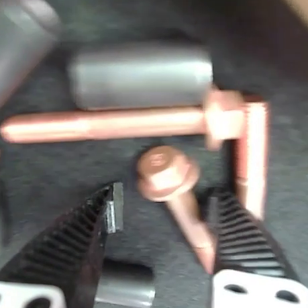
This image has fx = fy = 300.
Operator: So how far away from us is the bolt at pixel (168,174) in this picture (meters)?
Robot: Around 0.116 m
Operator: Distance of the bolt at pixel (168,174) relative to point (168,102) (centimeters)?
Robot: Around 2.9 cm
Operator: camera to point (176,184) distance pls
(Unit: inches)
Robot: Around 4.7 in
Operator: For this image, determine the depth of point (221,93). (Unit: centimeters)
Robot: Around 10.9 cm
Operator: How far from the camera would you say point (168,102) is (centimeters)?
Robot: Around 10.1 cm
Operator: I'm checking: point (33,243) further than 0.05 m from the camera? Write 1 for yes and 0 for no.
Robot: 1
